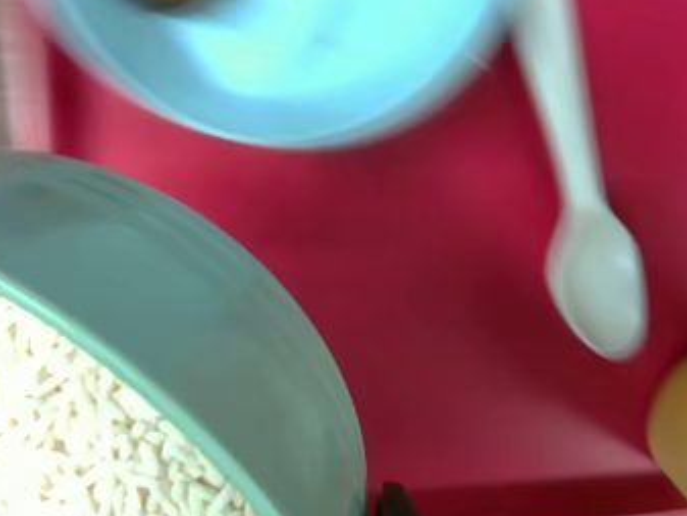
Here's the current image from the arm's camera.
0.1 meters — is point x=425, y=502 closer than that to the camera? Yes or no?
No.
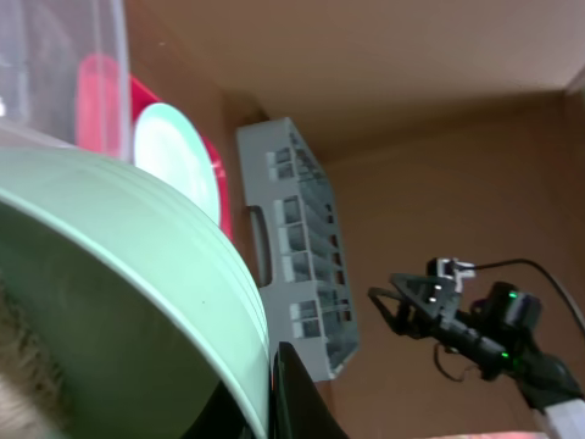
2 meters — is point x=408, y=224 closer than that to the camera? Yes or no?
Yes.
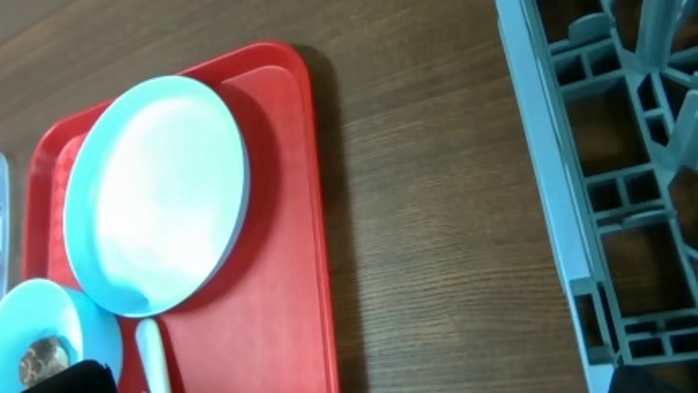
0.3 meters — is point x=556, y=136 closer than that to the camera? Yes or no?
Yes.
